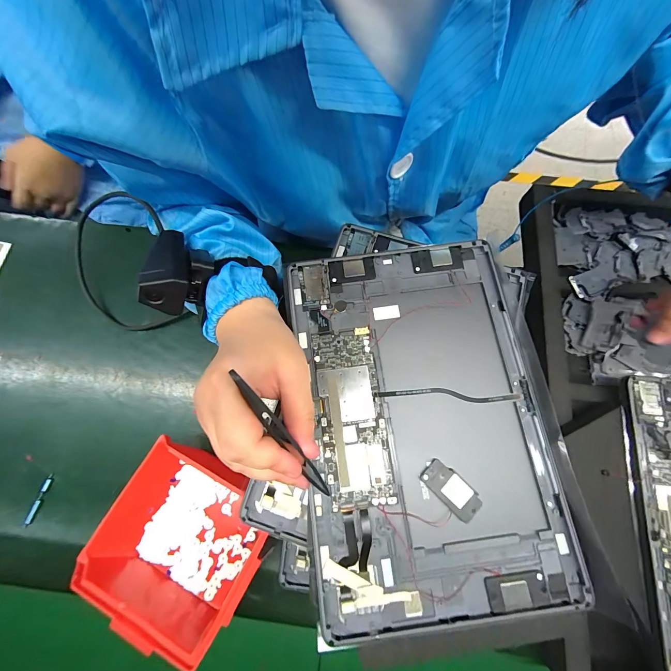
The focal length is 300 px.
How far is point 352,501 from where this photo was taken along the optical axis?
204mm

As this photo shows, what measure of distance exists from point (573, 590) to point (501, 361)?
147 millimetres

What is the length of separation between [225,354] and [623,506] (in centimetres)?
34.5

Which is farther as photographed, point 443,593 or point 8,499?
point 8,499

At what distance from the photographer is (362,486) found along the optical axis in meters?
0.207

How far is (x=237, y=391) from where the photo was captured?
158 millimetres

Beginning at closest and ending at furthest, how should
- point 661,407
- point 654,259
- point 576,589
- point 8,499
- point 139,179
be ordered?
point 576,589, point 139,179, point 661,407, point 8,499, point 654,259

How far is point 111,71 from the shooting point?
16.0 cm

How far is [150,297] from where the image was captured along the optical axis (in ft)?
0.683

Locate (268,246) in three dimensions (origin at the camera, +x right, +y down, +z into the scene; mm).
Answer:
(-62, -82, 277)

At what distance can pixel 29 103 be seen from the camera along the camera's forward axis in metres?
0.161

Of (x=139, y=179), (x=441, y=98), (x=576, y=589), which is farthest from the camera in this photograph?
(x=139, y=179)

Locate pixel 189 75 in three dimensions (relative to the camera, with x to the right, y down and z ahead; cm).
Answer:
(-8.0, -14.2, 16.6)

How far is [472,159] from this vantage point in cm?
24.9

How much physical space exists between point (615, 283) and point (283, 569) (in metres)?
0.427

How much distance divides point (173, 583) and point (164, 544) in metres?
0.035

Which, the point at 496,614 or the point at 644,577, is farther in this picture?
the point at 644,577

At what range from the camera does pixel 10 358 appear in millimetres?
340

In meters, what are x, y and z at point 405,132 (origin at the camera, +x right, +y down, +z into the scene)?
(0.044, -0.128, 0.190)

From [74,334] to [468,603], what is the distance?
44.9cm

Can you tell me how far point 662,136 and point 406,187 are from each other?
203 mm

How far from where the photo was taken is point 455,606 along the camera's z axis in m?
0.188

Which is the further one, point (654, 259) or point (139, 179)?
point (654, 259)
